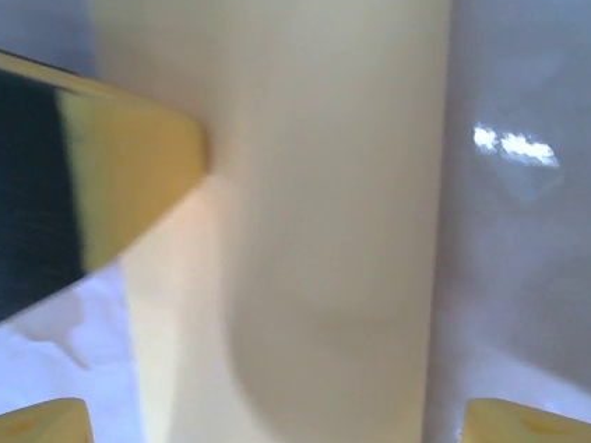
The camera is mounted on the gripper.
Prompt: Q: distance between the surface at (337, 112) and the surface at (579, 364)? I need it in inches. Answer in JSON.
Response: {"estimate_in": 2.6}

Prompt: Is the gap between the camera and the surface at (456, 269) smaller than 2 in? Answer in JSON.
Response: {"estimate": false}

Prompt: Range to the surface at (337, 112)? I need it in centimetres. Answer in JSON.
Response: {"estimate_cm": 11.5}

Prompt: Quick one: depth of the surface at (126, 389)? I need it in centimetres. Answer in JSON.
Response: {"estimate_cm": 16.0}

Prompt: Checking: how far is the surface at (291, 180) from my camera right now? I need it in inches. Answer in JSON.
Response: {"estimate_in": 4.8}

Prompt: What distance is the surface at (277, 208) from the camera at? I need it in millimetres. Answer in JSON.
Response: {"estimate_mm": 126}

